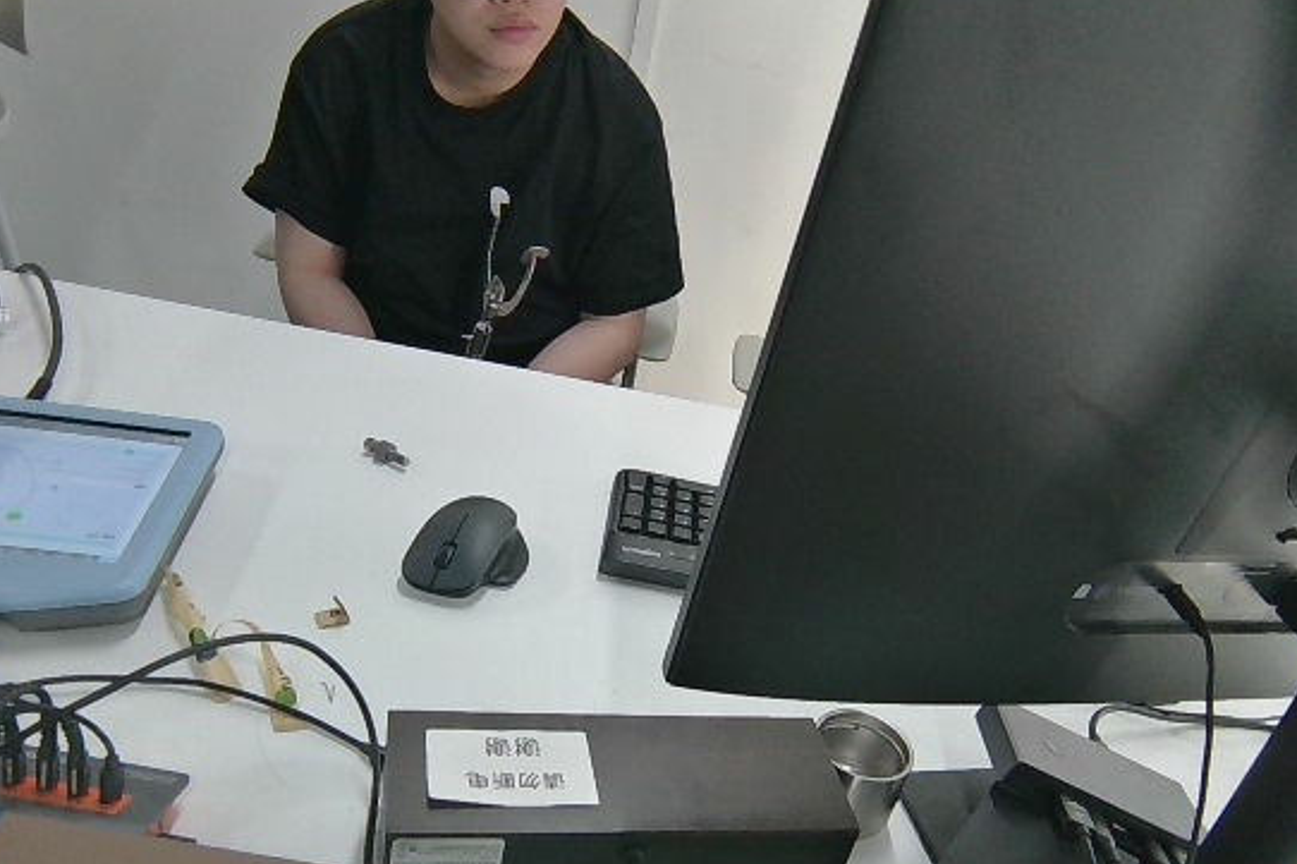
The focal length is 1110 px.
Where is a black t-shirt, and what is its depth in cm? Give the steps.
Pixel: (384, 168)
Edges: (268, 152), (672, 204)
Apparent size = sqrt((672 - 268)^2 + (204 - 152)^2) = 407 px
Physical size: about 50.0 cm
Distance from the camera = focal length * physical size / apparent size = 1110 * 50.0 / 407 = 136.4 cm
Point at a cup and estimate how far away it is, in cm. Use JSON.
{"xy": [867, 750], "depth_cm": 63.7}
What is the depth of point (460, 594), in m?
0.735
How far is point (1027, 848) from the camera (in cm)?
58.4
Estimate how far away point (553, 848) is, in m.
0.507
